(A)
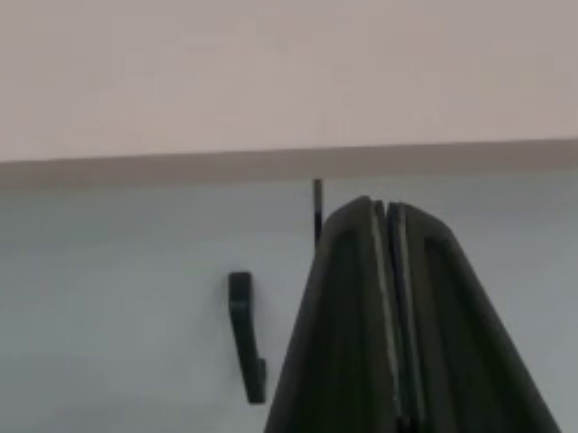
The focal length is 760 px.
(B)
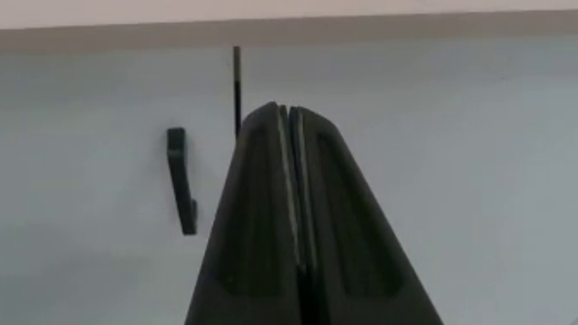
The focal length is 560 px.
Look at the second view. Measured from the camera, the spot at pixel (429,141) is fifteen inches away.
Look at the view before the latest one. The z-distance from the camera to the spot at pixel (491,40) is thirteen inches.
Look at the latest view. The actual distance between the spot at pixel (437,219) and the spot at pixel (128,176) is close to ten inches.
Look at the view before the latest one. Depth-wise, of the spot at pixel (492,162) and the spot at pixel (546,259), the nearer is the spot at pixel (492,162).
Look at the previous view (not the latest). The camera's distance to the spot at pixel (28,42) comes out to fourteen inches.
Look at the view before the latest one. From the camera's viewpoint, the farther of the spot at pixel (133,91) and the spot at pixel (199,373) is the spot at pixel (199,373).
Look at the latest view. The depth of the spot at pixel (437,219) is eighteen inches.
